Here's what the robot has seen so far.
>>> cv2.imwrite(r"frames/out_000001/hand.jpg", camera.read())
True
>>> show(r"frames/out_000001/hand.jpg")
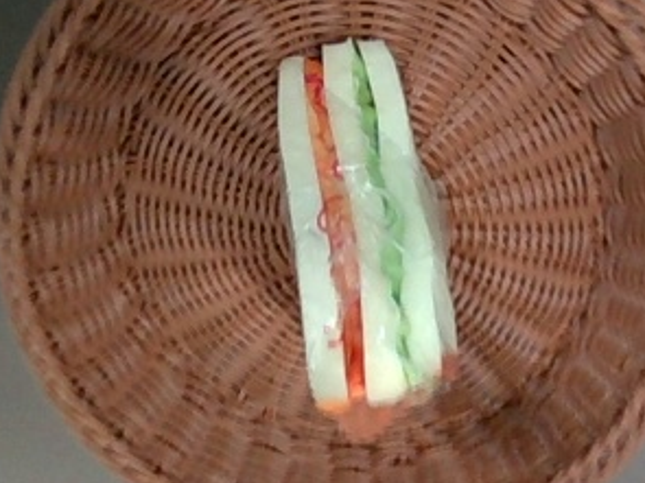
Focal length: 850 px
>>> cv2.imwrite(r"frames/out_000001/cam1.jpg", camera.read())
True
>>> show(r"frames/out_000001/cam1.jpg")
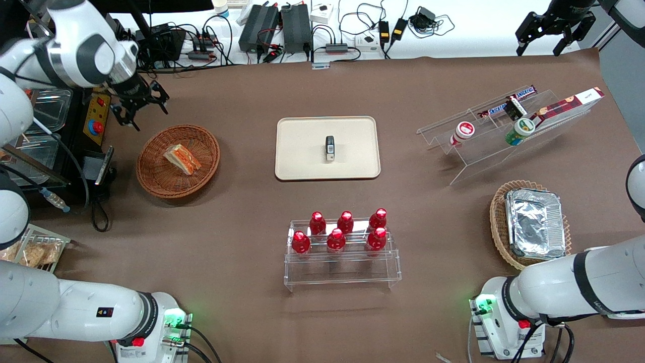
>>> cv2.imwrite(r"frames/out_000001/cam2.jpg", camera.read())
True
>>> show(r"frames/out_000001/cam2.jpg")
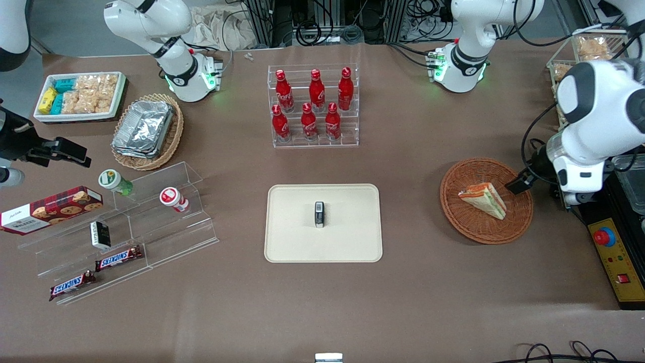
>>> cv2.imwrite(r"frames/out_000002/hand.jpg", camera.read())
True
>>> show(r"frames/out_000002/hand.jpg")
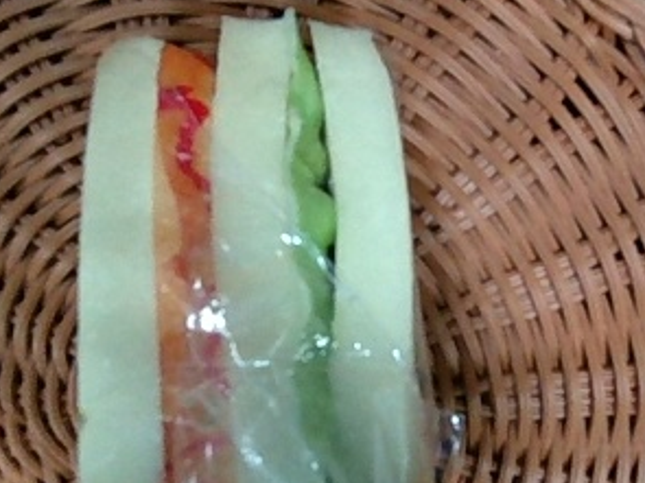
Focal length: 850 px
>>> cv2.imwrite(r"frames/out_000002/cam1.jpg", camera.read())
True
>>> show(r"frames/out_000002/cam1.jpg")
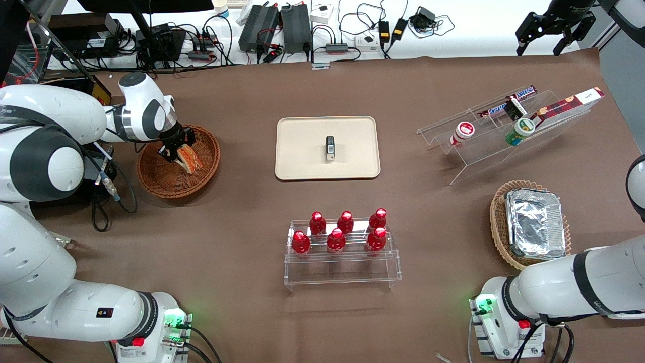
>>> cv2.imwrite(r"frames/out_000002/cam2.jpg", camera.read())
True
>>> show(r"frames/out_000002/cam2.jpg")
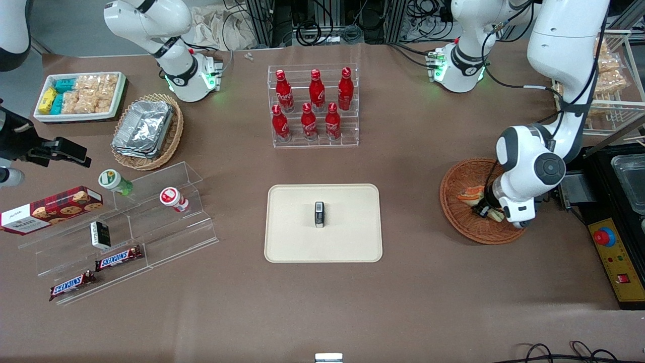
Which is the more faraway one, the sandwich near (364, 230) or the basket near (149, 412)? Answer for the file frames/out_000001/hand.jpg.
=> the basket
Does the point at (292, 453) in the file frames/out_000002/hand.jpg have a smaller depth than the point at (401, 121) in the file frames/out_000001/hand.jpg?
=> yes
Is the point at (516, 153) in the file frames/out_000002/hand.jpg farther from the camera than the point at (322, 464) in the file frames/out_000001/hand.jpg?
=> no
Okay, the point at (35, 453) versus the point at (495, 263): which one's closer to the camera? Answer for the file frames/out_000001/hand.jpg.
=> the point at (495, 263)
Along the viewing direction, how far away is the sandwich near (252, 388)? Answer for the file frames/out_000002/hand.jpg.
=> ~12.3 cm
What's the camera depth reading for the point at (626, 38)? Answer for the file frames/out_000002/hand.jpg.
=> ~15.5 cm
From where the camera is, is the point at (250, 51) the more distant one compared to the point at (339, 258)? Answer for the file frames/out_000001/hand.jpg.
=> yes
